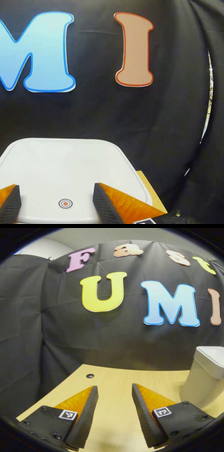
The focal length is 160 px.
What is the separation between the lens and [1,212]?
6.2 cm

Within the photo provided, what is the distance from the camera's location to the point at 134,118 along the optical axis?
51.7cm

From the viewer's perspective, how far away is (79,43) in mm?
397

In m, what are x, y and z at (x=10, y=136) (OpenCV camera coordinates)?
(-0.310, 0.083, 0.395)

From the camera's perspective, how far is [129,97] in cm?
49.2

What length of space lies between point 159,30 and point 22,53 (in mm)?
480

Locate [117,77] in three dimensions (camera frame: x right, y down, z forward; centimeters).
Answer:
(2.3, -11.7, 45.8)

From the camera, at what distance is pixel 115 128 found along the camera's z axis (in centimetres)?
50.2

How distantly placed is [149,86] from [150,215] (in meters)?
0.464

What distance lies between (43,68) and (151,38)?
38.5 centimetres

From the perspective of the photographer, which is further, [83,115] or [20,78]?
[83,115]

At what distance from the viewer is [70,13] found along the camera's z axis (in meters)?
0.368

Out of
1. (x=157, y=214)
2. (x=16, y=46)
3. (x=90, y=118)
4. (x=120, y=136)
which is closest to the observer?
(x=157, y=214)

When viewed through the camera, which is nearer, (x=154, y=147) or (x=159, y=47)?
(x=159, y=47)

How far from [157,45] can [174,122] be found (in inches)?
12.22

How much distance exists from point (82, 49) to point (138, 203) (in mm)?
427

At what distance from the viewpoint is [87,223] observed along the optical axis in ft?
0.367

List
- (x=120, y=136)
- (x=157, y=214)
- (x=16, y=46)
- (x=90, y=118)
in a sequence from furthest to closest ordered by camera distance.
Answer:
(x=120, y=136) → (x=90, y=118) → (x=16, y=46) → (x=157, y=214)

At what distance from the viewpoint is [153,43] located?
47.6 centimetres

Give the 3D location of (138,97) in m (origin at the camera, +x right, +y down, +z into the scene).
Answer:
(0.091, -0.052, 0.503)

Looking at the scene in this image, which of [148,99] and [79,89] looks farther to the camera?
[148,99]

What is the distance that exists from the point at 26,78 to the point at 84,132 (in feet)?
0.819

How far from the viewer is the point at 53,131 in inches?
17.09
